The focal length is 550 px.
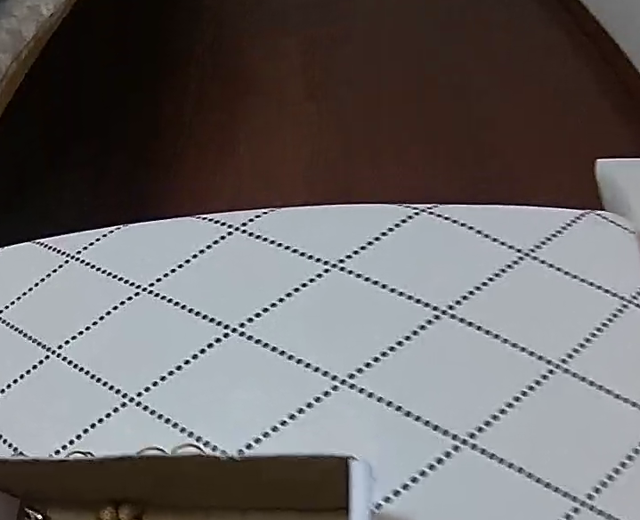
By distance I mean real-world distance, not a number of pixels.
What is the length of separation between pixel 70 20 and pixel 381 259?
1772 millimetres

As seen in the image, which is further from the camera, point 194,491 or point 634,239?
point 634,239

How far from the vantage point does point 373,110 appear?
107.7 centimetres

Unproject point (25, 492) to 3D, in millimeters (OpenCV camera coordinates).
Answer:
(-134, 100, 206)

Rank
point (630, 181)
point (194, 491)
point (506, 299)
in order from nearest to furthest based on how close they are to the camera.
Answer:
1. point (194, 491)
2. point (506, 299)
3. point (630, 181)

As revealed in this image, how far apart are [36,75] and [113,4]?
0.403 meters

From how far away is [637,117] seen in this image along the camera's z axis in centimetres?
103.4

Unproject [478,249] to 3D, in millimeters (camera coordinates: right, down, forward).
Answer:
(85, -8, 290)

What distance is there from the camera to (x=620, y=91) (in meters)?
1.094

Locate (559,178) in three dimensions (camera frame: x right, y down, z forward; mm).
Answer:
(436, -170, 941)

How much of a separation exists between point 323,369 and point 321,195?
71.4cm

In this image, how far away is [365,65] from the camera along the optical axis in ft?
3.877

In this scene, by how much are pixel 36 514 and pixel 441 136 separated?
0.952 m

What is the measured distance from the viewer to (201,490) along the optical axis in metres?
0.192

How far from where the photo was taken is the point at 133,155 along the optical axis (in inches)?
42.56

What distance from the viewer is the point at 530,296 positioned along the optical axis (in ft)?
0.887

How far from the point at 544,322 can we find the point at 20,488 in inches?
10.32

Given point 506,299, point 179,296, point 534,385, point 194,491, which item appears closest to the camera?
point 194,491

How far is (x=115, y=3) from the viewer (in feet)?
5.316

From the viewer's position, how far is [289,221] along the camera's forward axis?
0.314m

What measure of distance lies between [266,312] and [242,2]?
1431mm

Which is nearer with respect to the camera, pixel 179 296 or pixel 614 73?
pixel 179 296
